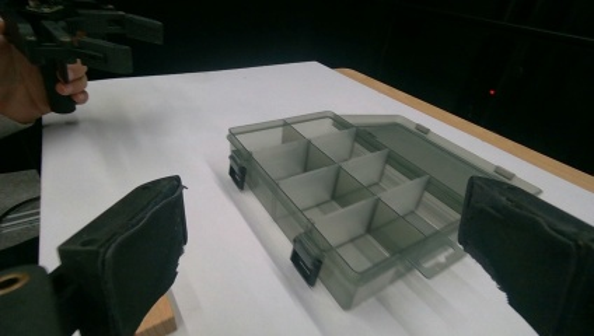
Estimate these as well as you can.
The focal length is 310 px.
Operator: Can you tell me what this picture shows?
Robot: An open, see-through organizer box with empty compartments sits on a white surface between two black gripper fingers, while a hand holds a dark device at the upper left.
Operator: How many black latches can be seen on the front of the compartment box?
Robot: Two black latches.
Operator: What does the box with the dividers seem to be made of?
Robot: It seems to be made of translucent grey plastic.
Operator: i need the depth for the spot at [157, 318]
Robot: 0.166 meters
